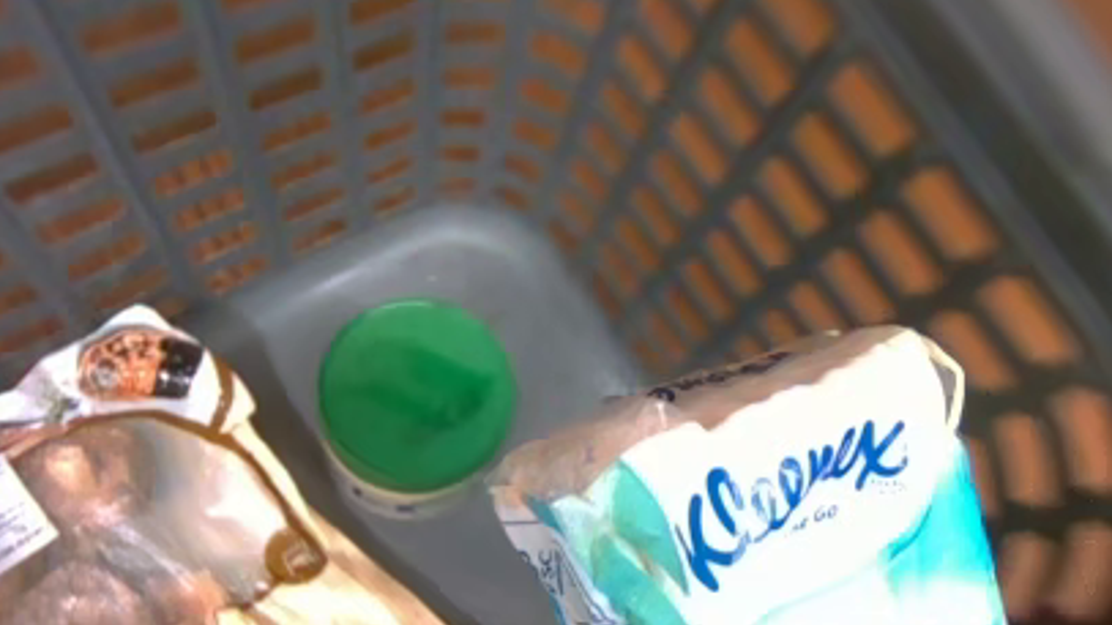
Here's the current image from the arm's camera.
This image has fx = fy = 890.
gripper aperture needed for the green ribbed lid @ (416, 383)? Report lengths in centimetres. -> 6.3
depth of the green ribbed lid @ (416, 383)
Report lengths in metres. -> 0.298
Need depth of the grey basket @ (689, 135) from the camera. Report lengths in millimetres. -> 292
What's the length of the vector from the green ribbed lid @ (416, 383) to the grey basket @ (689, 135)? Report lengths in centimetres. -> 12.3
